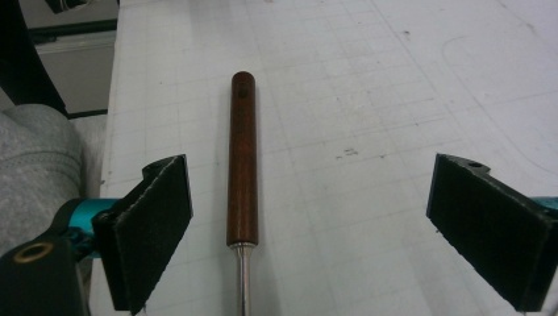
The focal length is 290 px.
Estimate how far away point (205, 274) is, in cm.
15.3
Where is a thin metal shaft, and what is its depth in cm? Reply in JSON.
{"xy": [242, 248], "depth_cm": 14.8}
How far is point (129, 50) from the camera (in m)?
0.249
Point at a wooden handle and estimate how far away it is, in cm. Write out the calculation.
Position in the image: (242, 178)
Opposite edges: (229, 159), (255, 159)
Size in the image = 255 - 229 = 26 px
Actual size ≈ 1.6 cm
Depth = focal length · actual size / size in the image = 290 · 1.6 / 26 = 17.8 cm
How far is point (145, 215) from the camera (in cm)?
7.1
